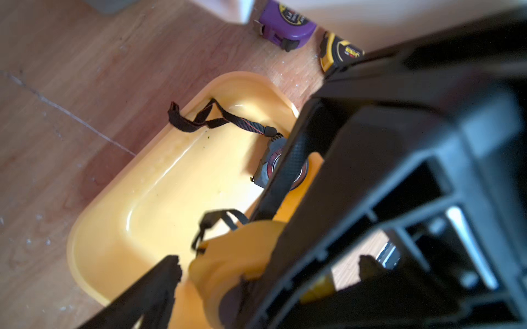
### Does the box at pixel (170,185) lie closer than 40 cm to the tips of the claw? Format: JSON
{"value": true}

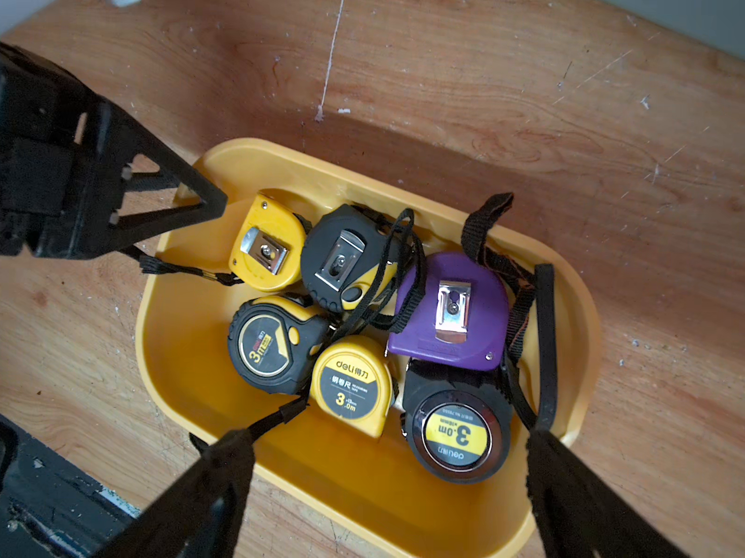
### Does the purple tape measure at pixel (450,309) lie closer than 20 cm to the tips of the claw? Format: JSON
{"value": true}

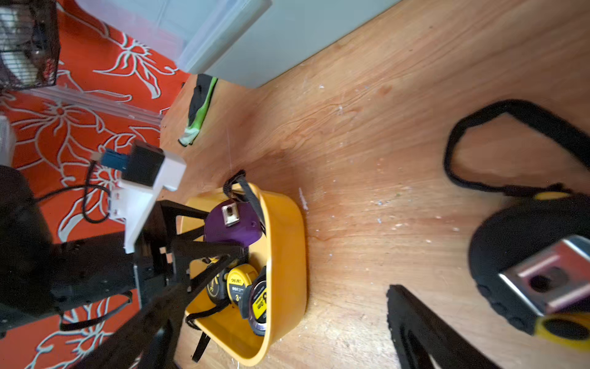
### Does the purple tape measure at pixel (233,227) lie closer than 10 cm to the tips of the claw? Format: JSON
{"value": false}

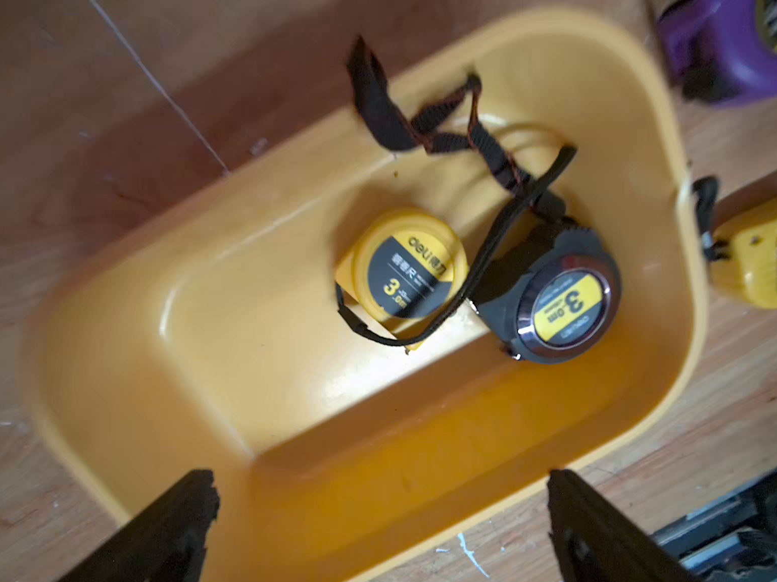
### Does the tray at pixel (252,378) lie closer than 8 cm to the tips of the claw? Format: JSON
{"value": false}

